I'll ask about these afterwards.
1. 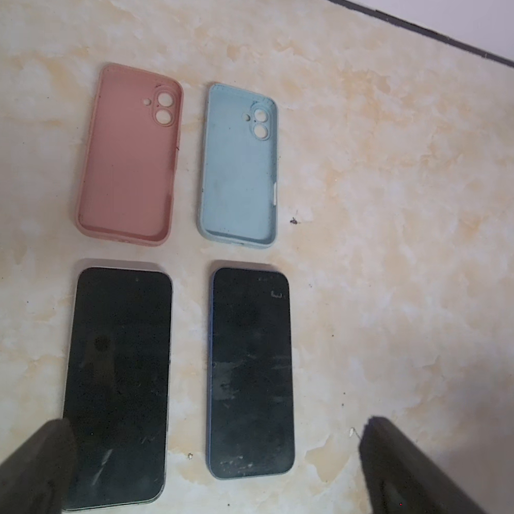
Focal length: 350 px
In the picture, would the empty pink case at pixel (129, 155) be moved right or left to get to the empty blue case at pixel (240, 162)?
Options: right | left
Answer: right
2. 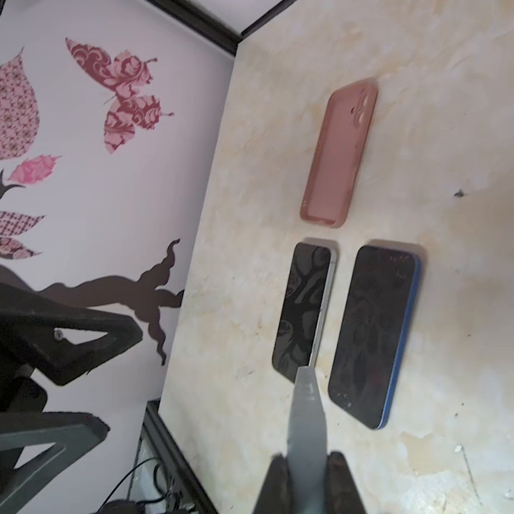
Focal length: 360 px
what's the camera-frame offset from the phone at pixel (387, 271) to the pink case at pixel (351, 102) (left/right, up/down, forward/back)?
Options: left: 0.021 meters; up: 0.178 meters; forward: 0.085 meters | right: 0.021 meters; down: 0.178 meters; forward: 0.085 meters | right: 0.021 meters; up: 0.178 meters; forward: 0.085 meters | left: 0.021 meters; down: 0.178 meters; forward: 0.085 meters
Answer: left: 0.021 meters; up: 0.178 meters; forward: 0.085 meters
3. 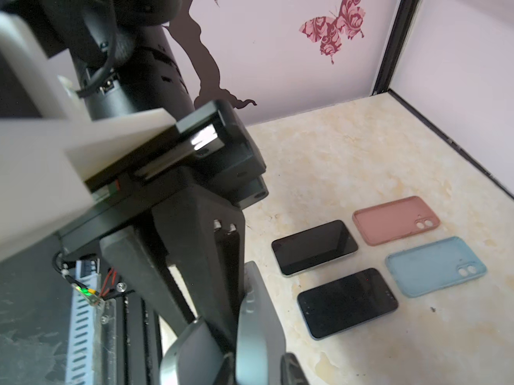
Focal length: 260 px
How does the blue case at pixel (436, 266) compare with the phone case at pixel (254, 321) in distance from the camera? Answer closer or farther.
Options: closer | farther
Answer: farther
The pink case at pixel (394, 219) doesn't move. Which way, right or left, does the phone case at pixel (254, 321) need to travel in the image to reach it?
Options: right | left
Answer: right
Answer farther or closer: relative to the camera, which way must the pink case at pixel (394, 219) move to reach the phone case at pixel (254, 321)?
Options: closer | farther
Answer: closer
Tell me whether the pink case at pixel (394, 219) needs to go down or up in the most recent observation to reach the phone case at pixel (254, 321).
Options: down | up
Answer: down
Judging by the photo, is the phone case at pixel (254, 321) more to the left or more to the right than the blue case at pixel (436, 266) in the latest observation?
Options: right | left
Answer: left
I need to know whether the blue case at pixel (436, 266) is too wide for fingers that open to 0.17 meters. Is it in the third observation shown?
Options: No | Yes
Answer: No
